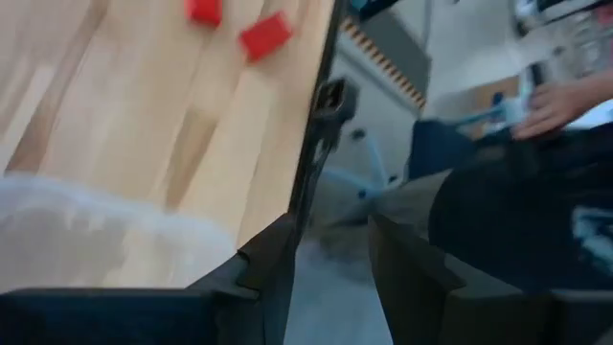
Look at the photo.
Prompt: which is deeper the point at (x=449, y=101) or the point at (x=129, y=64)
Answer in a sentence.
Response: Comparing how far the point at (x=449, y=101) and the point at (x=129, y=64) are from the camera, the farther is the point at (x=449, y=101).

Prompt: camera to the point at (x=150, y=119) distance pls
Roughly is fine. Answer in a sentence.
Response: The distance from the camera to the point at (x=150, y=119) is 256 mm.

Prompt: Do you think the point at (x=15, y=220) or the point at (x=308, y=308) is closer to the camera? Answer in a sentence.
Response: Comparing how far the point at (x=15, y=220) and the point at (x=308, y=308) are from the camera, the nearer is the point at (x=15, y=220).

